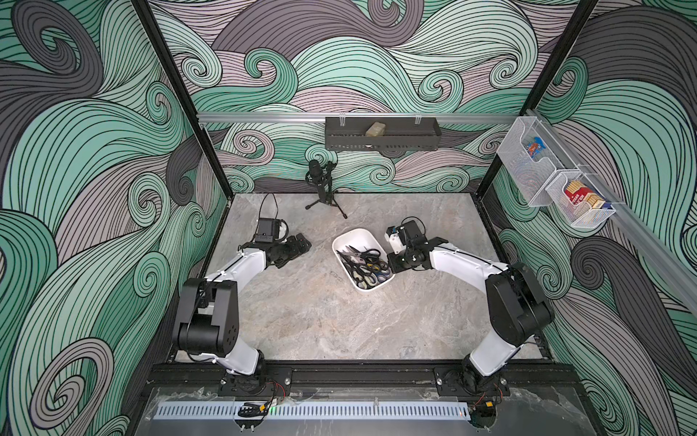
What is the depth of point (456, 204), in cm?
120.3
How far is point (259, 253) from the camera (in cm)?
64.0
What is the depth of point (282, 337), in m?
0.832
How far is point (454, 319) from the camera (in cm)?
86.9
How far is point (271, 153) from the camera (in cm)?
112.1
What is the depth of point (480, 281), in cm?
52.3
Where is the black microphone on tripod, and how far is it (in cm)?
(320, 173), 98.2 cm
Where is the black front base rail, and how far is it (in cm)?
(363, 377), 77.2 cm
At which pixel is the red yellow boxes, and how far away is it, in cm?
(577, 192), 67.4 cm
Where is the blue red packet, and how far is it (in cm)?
(537, 144), 84.8 cm
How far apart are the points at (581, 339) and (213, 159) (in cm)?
139.3
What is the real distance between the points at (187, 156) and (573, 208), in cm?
120.1
